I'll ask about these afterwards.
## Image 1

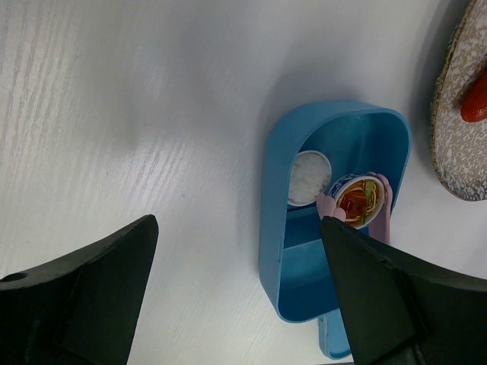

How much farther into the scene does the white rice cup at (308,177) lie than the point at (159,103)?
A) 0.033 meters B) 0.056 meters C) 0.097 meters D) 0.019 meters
A
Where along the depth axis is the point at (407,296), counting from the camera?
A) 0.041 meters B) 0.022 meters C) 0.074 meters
C
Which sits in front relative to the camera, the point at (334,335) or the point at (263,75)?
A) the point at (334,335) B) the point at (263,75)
B
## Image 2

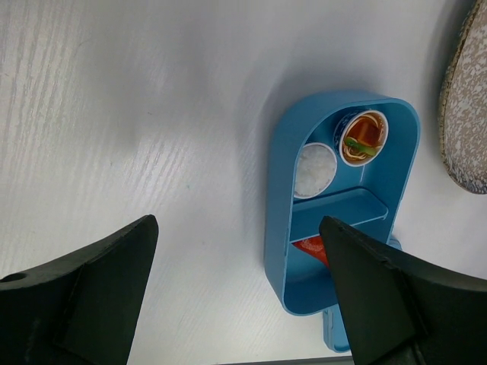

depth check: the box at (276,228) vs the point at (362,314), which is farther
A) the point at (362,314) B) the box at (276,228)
B
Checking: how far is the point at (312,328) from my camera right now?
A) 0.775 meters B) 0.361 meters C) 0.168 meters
B
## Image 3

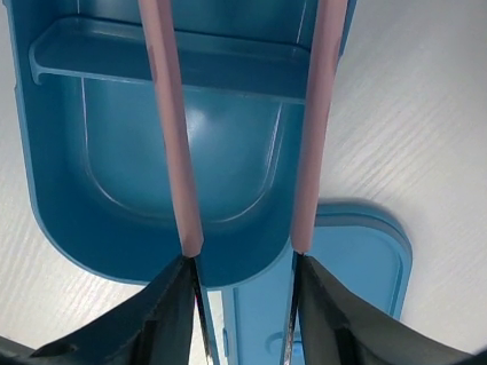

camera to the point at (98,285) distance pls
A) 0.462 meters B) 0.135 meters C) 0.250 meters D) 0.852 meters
C
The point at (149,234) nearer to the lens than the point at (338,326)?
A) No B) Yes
A
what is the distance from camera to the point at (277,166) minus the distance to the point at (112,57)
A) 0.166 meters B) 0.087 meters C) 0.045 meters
C
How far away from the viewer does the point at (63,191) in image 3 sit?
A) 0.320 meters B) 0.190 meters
B
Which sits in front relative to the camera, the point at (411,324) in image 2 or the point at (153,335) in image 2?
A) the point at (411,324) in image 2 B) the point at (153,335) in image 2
A
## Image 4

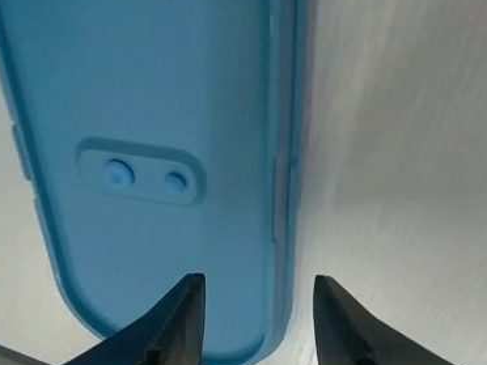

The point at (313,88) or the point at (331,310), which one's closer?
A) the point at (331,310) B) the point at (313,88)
A
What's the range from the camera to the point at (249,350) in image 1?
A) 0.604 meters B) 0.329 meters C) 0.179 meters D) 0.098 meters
B
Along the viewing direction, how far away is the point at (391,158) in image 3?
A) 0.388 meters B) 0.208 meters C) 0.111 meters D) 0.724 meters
B
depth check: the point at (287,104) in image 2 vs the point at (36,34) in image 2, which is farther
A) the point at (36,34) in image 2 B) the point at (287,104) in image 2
B
